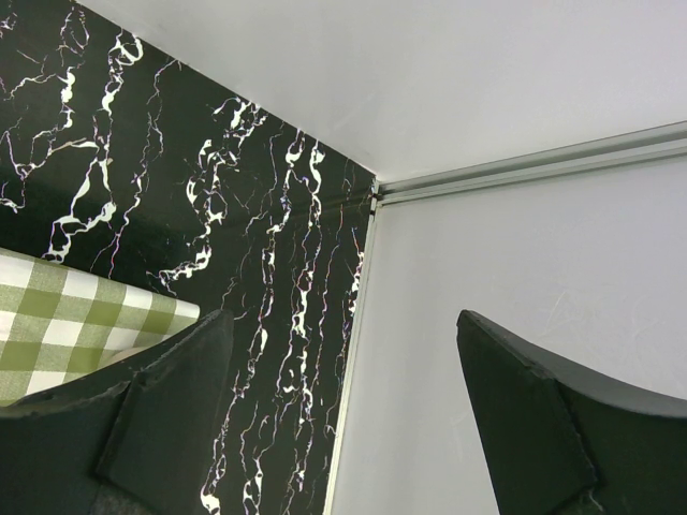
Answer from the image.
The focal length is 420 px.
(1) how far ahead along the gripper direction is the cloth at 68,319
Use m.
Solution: 0.118 m
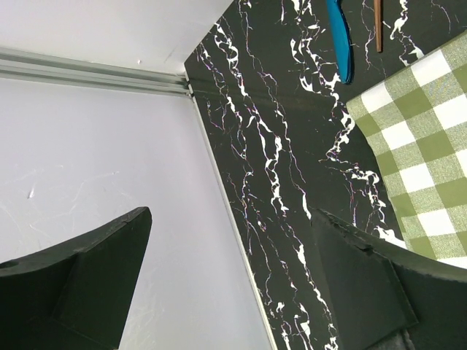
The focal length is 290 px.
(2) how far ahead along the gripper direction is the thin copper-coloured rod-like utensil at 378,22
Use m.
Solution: 0.238 m
